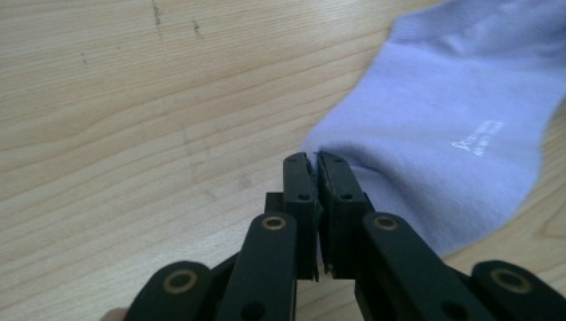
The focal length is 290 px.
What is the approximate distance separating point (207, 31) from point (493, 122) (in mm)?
158

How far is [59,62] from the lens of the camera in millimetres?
156

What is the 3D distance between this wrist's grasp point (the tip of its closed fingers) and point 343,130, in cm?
3.1

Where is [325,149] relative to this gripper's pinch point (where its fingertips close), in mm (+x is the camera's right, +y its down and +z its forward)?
(8, -12, 8)

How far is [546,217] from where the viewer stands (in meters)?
0.130

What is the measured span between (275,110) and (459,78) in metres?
0.100

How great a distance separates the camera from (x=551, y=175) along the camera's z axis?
0.139 m

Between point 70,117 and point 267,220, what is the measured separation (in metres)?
0.129

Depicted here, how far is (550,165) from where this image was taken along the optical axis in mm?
141

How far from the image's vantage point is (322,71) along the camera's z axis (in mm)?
159

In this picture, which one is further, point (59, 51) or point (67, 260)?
point (59, 51)

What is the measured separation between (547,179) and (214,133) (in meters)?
0.162

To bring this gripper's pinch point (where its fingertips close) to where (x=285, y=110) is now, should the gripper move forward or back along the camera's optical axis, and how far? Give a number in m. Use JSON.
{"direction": "forward", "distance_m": 0.035}

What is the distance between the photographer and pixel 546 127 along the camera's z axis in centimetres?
14.2

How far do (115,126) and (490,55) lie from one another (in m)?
0.204

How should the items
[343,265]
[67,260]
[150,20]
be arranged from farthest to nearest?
[150,20], [67,260], [343,265]

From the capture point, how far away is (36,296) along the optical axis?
11.2 centimetres

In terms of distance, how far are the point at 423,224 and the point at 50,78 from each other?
0.192m

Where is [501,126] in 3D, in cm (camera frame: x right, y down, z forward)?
(10.3, -1.6, 13.6)

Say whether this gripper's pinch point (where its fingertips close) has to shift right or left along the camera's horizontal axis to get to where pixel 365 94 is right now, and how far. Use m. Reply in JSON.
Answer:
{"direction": "right", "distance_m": 0.032}

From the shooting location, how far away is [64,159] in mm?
134

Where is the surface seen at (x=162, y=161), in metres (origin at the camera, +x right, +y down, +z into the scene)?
(-0.057, 0.000, 0.135)

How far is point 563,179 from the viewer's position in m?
0.138

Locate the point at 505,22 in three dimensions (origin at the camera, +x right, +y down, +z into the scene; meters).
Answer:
(0.122, -0.076, 0.158)

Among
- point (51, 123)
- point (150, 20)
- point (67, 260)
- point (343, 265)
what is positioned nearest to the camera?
point (343, 265)
